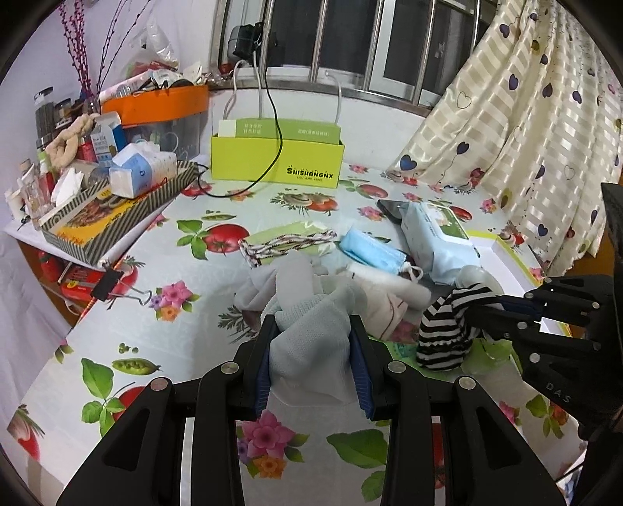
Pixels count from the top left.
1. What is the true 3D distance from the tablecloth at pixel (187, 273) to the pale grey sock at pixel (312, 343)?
22.6 cm.
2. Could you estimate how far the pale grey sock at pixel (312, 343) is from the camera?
9.0 cm.
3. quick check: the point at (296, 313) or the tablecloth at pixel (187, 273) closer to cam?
The point at (296, 313).
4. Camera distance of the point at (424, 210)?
32.3 cm.
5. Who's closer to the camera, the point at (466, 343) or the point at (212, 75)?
The point at (466, 343).
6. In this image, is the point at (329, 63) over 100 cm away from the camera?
No.
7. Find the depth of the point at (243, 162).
44.4 cm.
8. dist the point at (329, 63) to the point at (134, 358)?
80.8 cm.
